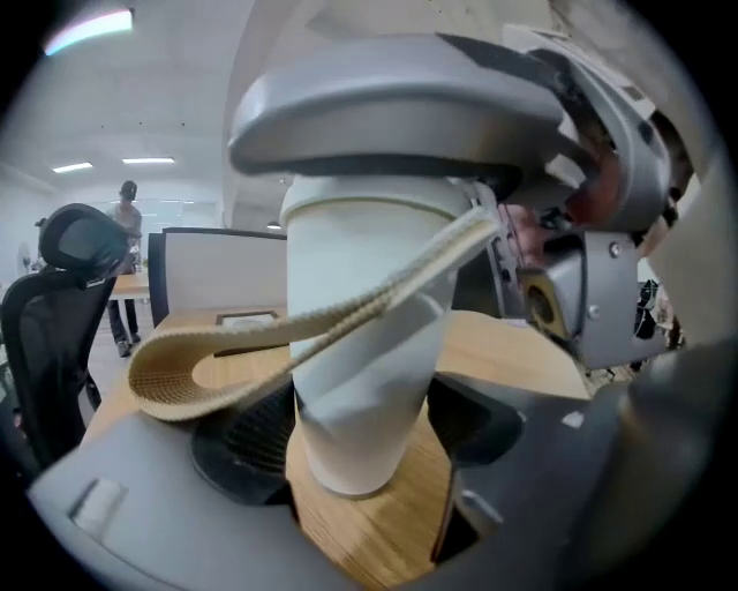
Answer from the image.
Q: How far does the surface at (283, 278) sit from the surface at (209, 368), in centimeters? Format: JSON
A: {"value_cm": 45.3}
Q: From where this photo was taken, how far away is the surface at (223, 286), in centimeters? Format: JSON
A: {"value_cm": 47.7}
Q: Judge whether the surface at (228, 278) lies more than 22 cm away from the camera. Format: JSON
A: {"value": true}
Q: how far away is the surface at (268, 281) from the camera in this shot
(in centimeters) Format: JSON
A: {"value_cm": 57.4}
Q: In this picture, how far from the camera is the surface at (209, 368), in centimeters? Format: JSON
A: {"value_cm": 19.5}
Q: Work out whether the surface at (230, 248) or the surface at (283, 278) is the more distant one. Format: JSON
A: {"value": "surface at (283, 278)"}
